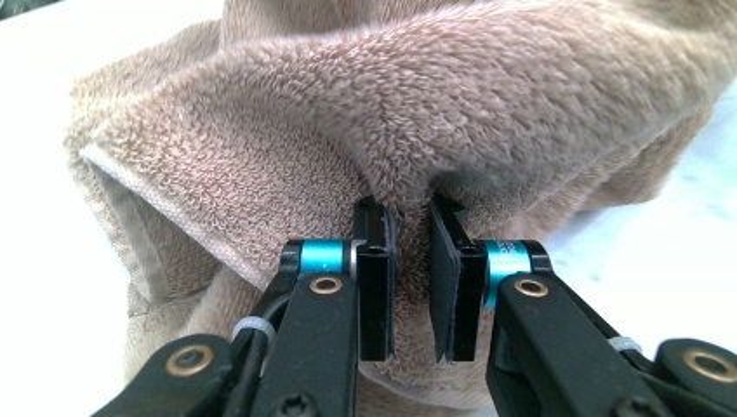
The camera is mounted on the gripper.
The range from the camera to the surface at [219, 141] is 11.2 centimeters.
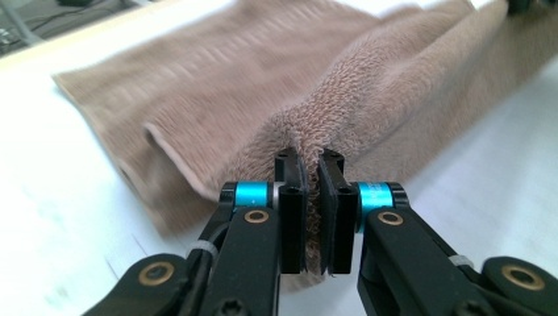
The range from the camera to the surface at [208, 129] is 24.2 centimeters.
